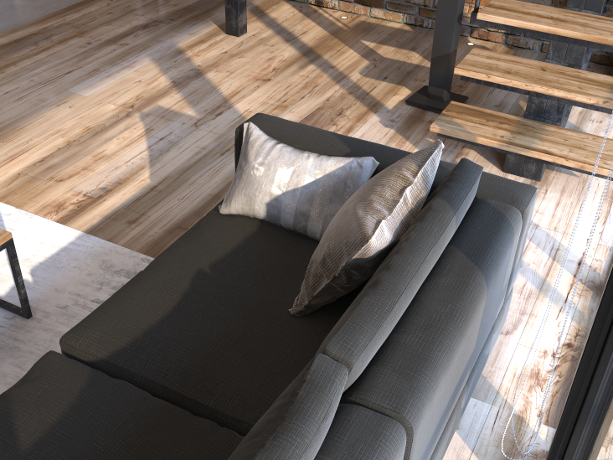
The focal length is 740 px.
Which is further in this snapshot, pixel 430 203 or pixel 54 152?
pixel 54 152

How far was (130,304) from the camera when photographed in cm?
206

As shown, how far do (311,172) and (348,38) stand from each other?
276 centimetres

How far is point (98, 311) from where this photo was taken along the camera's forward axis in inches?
81.2

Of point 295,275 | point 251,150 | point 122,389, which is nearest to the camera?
point 122,389

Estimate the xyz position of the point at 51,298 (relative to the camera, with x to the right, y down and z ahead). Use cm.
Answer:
(-90, 24, 262)

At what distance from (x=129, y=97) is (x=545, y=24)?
2139mm

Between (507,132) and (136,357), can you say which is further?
(507,132)

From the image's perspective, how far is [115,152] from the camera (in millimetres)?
3501

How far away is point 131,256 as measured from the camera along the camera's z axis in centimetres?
283

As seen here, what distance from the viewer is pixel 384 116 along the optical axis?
3.89 meters

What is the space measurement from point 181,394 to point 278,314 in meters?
0.35

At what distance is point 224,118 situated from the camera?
12.5 feet

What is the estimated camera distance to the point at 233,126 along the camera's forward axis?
12.3ft

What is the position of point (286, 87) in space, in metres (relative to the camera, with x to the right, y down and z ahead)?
(-0.11, -0.79, 4.15)

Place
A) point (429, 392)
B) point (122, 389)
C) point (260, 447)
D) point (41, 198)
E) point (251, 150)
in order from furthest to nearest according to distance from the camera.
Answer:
point (41, 198), point (251, 150), point (122, 389), point (429, 392), point (260, 447)

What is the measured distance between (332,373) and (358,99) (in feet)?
9.25

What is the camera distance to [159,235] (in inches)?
117

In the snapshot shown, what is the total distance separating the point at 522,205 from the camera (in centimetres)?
215

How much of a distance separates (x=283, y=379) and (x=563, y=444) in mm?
697

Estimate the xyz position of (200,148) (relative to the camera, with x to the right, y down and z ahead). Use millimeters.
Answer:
(-503, -386, 3553)

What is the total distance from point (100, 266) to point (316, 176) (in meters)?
1.00

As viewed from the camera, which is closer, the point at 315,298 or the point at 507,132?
the point at 315,298
